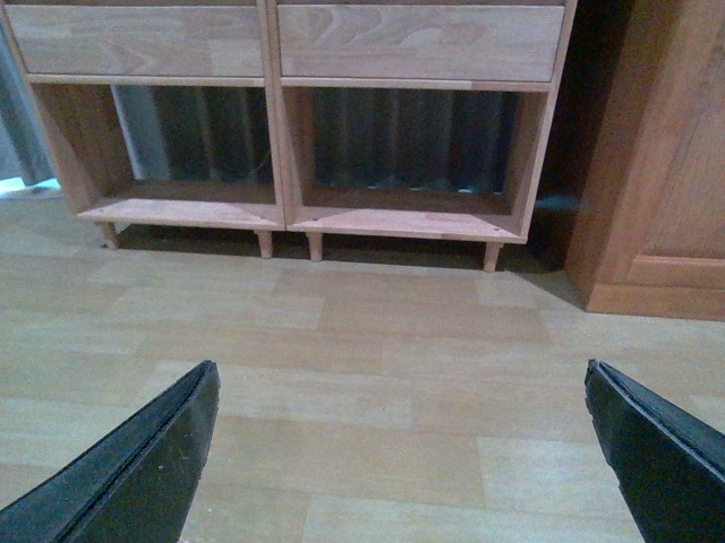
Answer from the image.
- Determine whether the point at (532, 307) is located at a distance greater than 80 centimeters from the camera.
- yes
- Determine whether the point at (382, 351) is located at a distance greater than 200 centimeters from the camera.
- no
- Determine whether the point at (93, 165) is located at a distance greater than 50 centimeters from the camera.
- yes
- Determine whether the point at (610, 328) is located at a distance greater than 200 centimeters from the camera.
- no
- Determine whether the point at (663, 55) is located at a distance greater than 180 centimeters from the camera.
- no
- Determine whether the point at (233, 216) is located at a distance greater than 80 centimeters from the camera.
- yes
